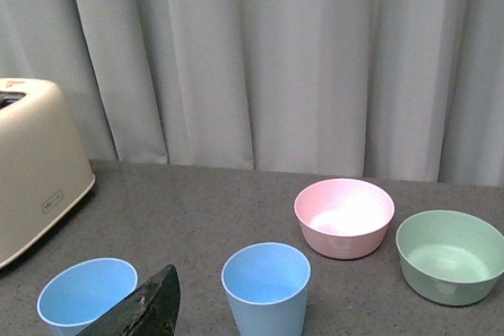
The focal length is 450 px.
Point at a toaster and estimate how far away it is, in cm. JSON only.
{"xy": [25, 173], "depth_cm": 52.1}
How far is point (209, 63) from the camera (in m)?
0.609
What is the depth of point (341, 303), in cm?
46.8
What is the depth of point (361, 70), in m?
0.614
